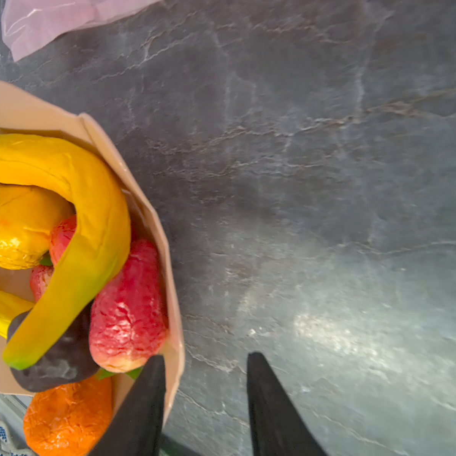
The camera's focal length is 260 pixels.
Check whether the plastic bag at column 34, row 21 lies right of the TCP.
no
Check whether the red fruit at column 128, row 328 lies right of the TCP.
no
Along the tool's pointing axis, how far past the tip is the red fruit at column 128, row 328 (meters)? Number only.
0.029
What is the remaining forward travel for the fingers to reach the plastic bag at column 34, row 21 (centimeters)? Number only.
17.5
